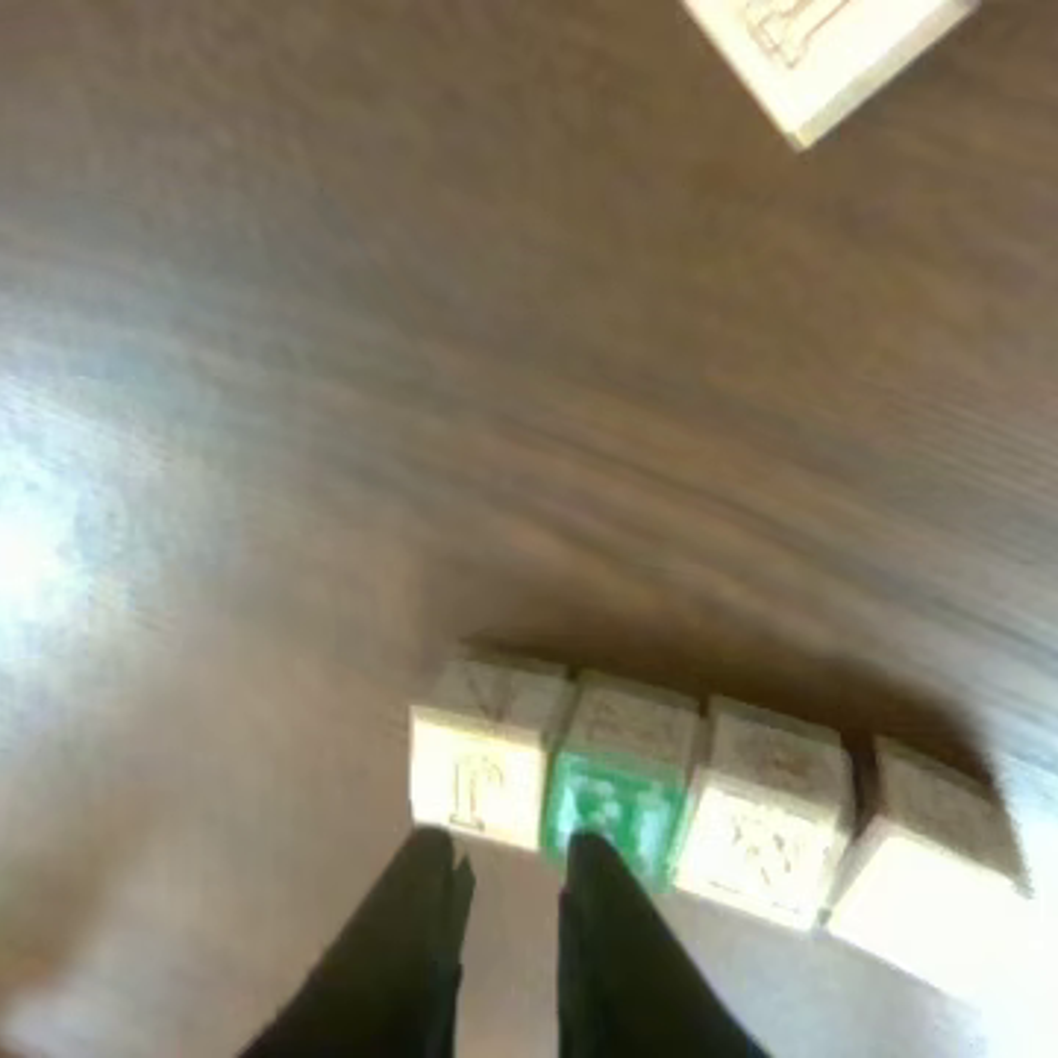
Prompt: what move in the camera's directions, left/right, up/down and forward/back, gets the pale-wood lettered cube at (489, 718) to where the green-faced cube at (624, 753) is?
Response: Right by 0.029 m, down by 0.007 m and back by 0.004 m

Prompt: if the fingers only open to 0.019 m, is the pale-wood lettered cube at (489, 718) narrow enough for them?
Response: No

